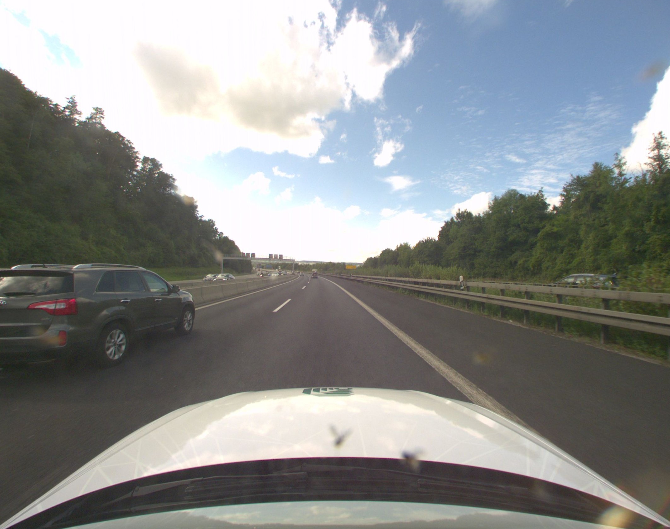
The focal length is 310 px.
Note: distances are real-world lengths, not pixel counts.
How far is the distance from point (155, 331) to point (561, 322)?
10.2 meters

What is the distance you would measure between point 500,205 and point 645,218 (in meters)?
23.7

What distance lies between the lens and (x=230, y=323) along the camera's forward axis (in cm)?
929

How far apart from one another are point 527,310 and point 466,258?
4929cm

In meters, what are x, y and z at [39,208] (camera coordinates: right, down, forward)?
(-54.63, -10.24, 54.59)

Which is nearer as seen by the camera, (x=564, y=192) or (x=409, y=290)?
(x=409, y=290)

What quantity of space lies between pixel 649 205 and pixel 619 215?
4.70 metres

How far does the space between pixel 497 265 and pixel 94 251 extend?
71637 millimetres

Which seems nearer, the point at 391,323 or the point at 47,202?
the point at 391,323

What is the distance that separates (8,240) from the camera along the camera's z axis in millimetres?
40227

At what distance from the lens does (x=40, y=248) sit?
45.9 meters

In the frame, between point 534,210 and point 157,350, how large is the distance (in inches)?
1892

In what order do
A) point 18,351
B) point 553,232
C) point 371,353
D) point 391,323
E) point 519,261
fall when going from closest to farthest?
point 18,351, point 371,353, point 391,323, point 553,232, point 519,261

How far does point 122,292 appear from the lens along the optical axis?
526cm

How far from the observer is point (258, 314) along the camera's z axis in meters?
11.2

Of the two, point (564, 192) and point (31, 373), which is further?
point (564, 192)

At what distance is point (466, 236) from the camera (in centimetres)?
5486

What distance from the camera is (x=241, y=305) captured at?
48.9 feet

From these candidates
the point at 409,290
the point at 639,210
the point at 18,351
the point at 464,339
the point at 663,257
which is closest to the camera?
the point at 18,351

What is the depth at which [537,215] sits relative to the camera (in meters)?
41.7

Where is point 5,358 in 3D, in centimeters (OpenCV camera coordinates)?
(-366, 103, 322)

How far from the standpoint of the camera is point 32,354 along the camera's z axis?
3.58m

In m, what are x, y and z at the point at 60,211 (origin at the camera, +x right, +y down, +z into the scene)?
(-53.28, -10.11, 57.28)
